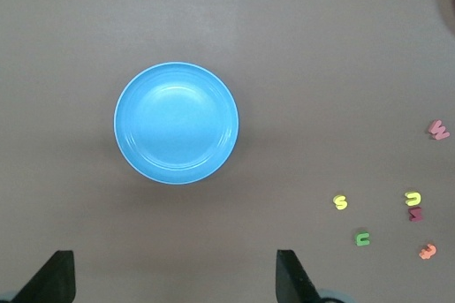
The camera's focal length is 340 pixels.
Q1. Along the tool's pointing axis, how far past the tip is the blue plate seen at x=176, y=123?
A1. 407 mm

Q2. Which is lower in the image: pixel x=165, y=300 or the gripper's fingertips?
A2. Pixel x=165, y=300

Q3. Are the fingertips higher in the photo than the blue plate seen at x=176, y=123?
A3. No

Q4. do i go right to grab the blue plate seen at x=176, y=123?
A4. No

